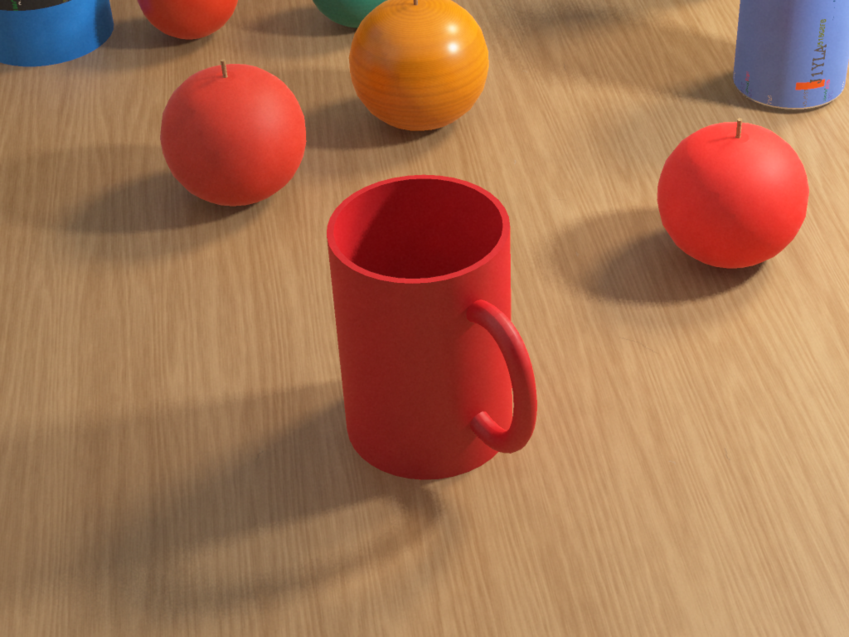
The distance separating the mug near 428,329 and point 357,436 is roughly 0.085 m.
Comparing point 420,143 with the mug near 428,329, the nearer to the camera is the mug near 428,329.
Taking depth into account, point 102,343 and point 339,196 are 0.166 m apart.
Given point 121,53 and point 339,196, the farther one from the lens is point 121,53.
